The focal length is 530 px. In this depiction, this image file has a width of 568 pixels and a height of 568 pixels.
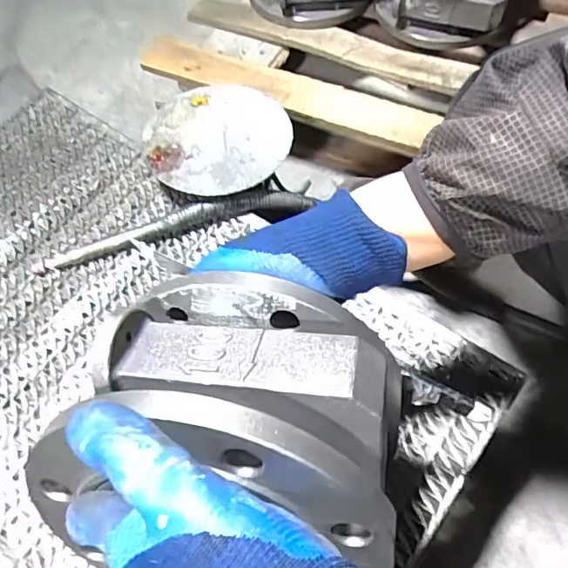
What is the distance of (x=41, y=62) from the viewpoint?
40.50 inches

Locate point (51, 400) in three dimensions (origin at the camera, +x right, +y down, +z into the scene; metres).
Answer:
(-0.221, 0.111, 0.500)

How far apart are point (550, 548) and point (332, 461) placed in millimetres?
494

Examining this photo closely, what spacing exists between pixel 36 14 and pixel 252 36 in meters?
0.599

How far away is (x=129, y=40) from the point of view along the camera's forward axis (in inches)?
41.35

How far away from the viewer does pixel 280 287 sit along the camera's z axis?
0.312 m

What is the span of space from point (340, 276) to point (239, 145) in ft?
1.057

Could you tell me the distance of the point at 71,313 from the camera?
0.545 meters

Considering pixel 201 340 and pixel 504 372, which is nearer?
pixel 201 340

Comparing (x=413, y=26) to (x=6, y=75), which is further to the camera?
(x=6, y=75)

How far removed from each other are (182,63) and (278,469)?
0.714 meters

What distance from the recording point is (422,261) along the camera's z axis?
321 mm

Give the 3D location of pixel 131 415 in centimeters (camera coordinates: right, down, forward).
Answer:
(-6.6, 5.7, 22.7)

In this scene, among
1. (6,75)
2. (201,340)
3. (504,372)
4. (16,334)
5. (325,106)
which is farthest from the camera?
(6,75)

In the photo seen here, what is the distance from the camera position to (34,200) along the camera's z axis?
61.5 cm

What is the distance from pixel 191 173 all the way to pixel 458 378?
344 millimetres

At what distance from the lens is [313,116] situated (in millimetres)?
758

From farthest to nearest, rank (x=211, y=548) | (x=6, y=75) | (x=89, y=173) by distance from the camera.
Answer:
1. (x=6, y=75)
2. (x=89, y=173)
3. (x=211, y=548)

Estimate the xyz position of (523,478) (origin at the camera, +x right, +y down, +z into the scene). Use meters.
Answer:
(0.281, 0.229, 0.617)

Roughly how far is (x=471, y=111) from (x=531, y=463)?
1.568ft

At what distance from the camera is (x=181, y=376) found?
10.70 inches

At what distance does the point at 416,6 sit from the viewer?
2.529ft

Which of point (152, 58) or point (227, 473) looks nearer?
point (227, 473)
